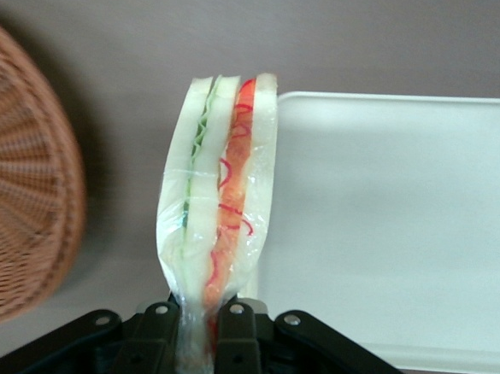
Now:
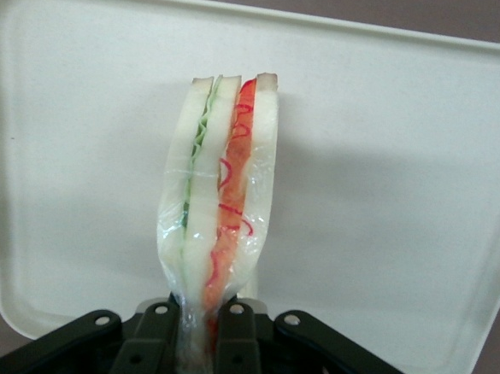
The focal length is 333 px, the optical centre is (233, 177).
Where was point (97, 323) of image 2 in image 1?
on the gripper
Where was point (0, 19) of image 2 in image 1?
hidden
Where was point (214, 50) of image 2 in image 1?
[430, 127]
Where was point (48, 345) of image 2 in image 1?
on the gripper
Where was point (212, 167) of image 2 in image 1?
moved
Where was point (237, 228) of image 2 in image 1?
moved
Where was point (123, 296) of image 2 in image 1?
[340, 319]
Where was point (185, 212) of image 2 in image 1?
moved
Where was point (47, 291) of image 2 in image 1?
hidden
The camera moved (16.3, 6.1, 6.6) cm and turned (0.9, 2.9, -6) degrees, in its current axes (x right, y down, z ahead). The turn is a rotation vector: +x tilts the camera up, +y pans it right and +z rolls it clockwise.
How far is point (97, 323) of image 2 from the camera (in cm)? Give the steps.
In image 1: it moves with the camera, so can't triangulate
Depth by eye ≈ 10.7 cm
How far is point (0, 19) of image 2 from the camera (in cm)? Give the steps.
In image 1: hidden, so can't triangulate
Depth by eye ≈ 21.0 cm
